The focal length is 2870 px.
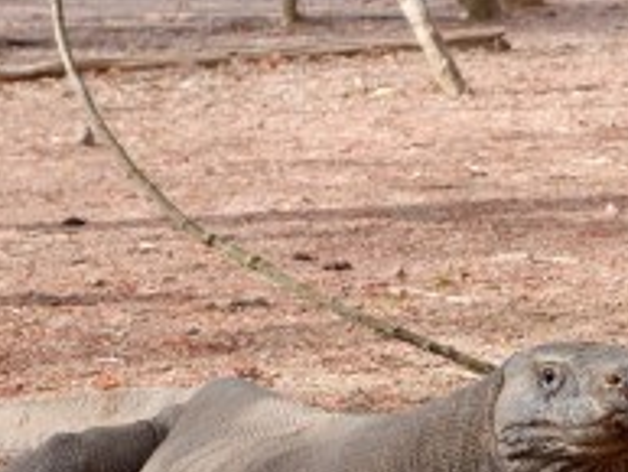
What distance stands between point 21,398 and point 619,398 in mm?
2887

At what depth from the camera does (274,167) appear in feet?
45.6

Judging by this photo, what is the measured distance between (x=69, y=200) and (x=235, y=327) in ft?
12.2

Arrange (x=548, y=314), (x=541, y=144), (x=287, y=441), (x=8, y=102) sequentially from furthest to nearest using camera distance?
(x=8, y=102)
(x=541, y=144)
(x=548, y=314)
(x=287, y=441)

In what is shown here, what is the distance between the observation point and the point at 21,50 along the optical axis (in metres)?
20.9

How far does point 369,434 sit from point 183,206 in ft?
22.2

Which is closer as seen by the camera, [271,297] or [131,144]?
[271,297]

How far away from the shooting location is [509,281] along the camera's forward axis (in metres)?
10.0

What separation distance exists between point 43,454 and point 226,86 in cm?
1162

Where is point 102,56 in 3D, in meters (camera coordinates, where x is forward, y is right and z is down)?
(19.70, -1.43, -1.22)

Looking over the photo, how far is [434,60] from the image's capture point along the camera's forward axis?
1708cm

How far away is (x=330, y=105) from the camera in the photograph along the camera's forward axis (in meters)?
16.9

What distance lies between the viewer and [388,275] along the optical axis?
33.8 feet

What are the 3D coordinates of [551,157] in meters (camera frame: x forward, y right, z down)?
(13.79, 1.14, -0.38)

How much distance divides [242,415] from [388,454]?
2.79 feet

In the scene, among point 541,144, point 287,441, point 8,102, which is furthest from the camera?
point 8,102

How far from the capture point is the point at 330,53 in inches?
780

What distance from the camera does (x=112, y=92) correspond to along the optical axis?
18.0m

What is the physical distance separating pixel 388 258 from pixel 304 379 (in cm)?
255

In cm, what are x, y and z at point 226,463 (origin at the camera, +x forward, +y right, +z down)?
(613, -19, 49)

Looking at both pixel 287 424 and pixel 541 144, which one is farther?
pixel 541 144

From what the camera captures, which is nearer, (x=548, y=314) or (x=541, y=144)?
(x=548, y=314)

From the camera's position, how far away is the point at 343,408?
7714 mm
